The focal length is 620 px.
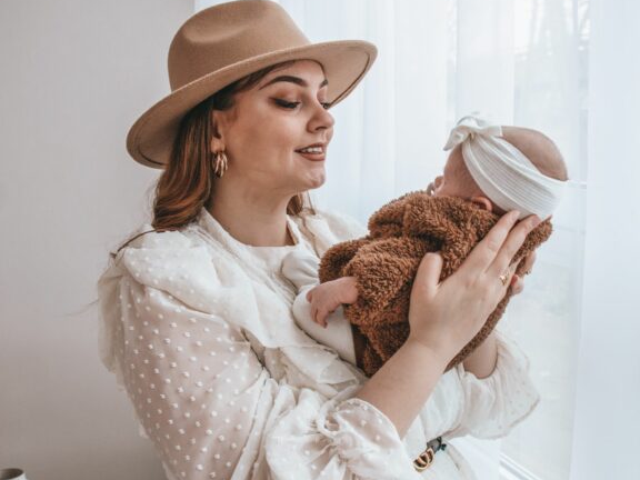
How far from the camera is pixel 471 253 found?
921 mm

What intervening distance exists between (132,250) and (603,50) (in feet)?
2.56

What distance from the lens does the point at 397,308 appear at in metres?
0.93

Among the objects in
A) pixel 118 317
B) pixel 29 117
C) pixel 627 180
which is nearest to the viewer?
pixel 627 180

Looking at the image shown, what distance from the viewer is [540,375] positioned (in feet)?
3.71

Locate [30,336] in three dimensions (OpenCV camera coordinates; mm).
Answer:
(-1150, 383, 2517)

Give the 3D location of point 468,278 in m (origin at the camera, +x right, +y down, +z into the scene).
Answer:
(0.22, 0.06, 0.91)

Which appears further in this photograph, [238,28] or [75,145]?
[75,145]

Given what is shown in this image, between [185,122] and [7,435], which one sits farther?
[7,435]

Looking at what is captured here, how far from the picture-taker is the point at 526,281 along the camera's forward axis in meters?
1.16

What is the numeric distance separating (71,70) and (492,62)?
1.92 metres

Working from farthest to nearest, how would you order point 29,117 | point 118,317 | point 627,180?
point 29,117 → point 118,317 → point 627,180

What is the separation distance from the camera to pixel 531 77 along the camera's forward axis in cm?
110

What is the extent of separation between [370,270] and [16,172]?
2.03 meters

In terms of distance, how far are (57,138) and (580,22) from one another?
2102mm

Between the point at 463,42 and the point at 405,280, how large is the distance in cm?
54

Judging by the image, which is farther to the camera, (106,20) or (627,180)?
(106,20)

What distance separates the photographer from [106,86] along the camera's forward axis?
256 centimetres

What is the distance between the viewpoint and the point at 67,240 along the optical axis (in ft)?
8.36

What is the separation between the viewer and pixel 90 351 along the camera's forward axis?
2.61 metres

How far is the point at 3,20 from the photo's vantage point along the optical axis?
2404 mm

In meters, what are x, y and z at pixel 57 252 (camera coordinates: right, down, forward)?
(-1.05, 0.05, 2.54)

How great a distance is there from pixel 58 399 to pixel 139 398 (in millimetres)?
1864
